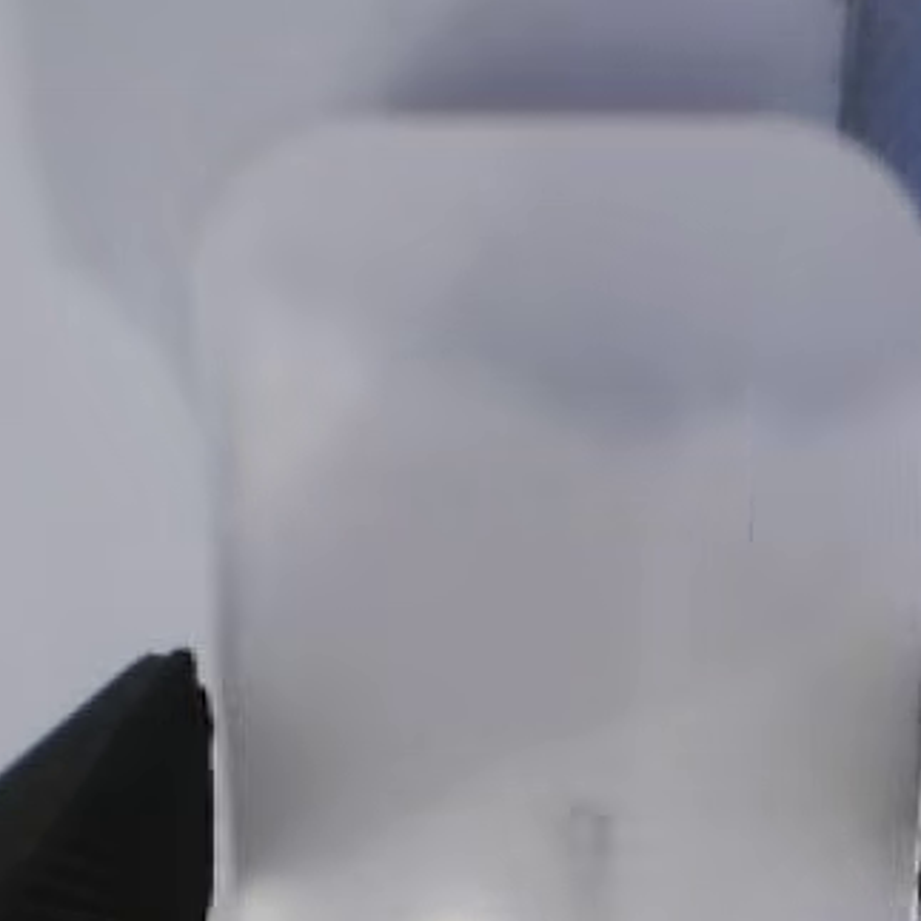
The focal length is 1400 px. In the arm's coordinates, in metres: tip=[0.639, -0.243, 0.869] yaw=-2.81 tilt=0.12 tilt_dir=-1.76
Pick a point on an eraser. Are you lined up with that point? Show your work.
Eraser: at (571, 443)
Where the gripper would land: (561, 725)
Error right in the picture ≈ 0.002 m
Error up in the picture ≈ 0.026 m
Picture right, in the arm's axes = (cos(yaw), sin(yaw)) = (cos(-2.81), sin(-2.81)) = (-0.946, -0.326)
Picture up, in the arm's axes = (-sin(yaw), cos(yaw)) = (0.326, -0.946)
Move = error right × picture right + error up × picture up = 0.002 × (-0.946, -0.326) + 0.026 × (0.326, -0.946) = (0.007, -0.025) m
Goal = tip + move = (0.639, -0.243) + (0.007, -0.025) = (0.646, -0.268) m
Distance to move = √(0.007² + (-0.025)²) = 0.026 m
Lined up (within 0.02 m)? 0.026 ≥ 0.02, so no
